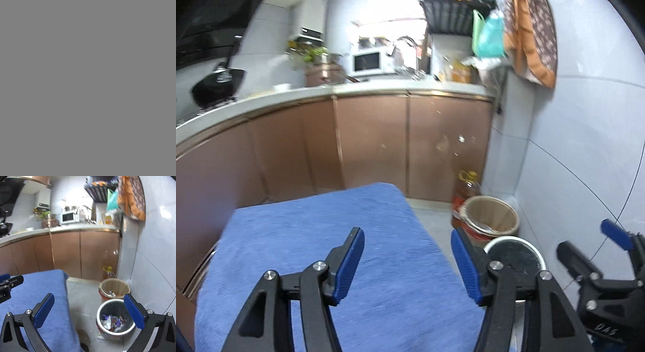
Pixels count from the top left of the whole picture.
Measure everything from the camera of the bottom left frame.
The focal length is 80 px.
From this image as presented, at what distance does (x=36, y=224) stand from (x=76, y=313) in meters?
1.636

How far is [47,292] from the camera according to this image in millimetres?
354

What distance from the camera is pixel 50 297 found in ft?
0.309

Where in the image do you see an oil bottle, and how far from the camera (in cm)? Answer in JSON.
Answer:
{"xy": [108, 272], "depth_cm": 88.9}

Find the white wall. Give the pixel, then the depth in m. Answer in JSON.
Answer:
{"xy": [158, 257], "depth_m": 0.279}

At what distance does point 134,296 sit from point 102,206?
140.1cm

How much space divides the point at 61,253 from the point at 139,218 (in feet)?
3.214

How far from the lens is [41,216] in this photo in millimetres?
1200

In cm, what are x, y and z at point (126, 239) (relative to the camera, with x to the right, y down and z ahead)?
(32.4, -21.4, 64.1)

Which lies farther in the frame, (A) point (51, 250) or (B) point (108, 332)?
(A) point (51, 250)

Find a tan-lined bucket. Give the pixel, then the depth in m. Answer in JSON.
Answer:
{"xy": [115, 284], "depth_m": 0.799}

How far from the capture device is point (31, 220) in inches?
43.64

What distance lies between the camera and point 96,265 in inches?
39.80

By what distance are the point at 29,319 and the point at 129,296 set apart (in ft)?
0.382

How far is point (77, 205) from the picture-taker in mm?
1358

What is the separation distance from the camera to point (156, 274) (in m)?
0.287

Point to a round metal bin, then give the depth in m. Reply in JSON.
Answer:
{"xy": [100, 311], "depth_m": 0.423}

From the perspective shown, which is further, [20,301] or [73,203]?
[73,203]

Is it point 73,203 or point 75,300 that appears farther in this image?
point 73,203

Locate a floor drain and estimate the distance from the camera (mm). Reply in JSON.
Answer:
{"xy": [84, 336], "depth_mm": 479}

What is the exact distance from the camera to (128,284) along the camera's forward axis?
72.9cm

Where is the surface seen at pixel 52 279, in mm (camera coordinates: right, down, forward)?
(-214, 88, 463)
